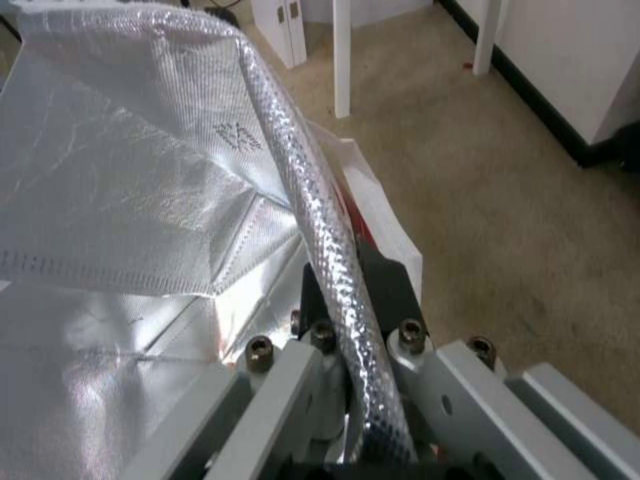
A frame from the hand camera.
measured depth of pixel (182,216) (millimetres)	232
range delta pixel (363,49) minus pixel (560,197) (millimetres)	472
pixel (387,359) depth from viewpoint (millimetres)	92
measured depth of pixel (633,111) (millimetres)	826
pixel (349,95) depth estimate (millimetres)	1099
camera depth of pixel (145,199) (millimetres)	222
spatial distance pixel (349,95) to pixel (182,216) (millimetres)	961
